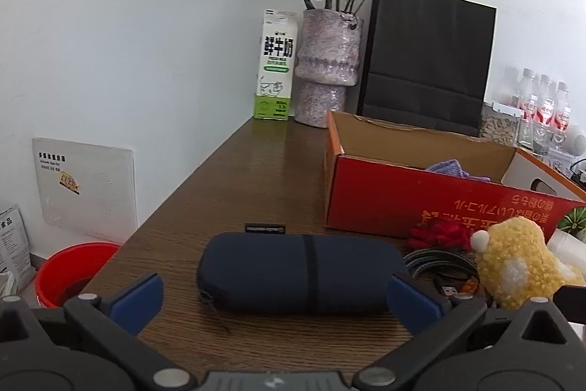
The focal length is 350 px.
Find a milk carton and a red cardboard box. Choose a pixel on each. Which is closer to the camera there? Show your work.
Milk carton: at (276, 62), depth ≈ 69.4 cm
Red cardboard box: at (443, 203), depth ≈ 29.9 cm
Compare the depths: 29.9 < 69.4
Answer: red cardboard box
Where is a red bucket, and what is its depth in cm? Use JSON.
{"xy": [74, 269], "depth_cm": 95.7}
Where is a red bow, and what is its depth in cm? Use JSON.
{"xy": [441, 234], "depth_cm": 27.1}
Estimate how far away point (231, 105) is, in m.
0.843
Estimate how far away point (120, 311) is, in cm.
10.1
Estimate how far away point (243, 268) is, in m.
0.215
